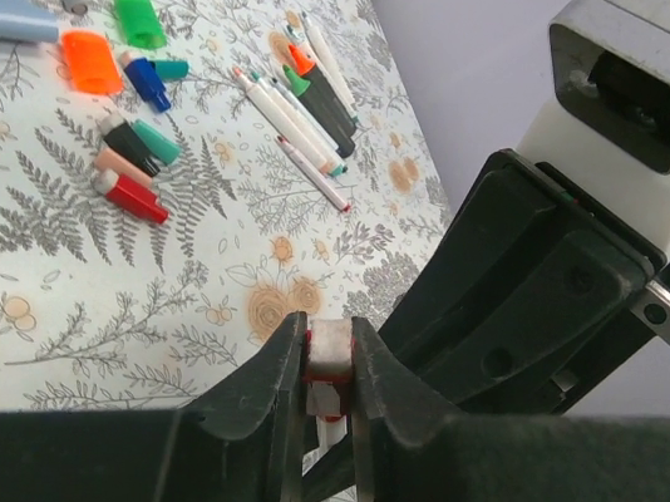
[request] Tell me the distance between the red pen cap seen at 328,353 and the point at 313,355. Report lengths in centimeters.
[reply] ~0.3 centimeters
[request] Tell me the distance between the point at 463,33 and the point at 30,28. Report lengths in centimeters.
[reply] ~55.6 centimeters
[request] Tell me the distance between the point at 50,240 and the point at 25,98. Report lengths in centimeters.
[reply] ~7.8 centimeters
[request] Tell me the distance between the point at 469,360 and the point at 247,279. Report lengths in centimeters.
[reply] ~20.3 centimeters
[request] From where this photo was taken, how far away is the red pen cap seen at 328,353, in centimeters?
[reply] ~10.9 centimeters
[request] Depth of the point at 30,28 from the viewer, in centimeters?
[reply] ~24.8 centimeters
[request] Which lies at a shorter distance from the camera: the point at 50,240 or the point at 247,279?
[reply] the point at 50,240
